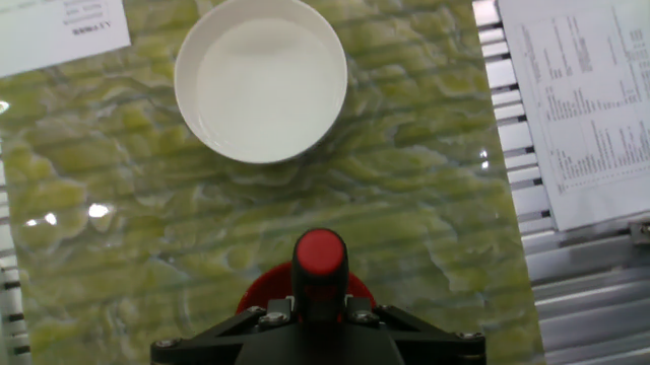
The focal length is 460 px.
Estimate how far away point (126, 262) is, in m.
0.557
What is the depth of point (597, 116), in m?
0.557
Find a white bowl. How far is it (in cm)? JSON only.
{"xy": [260, 72], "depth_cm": 54.5}
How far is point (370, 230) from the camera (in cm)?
55.4
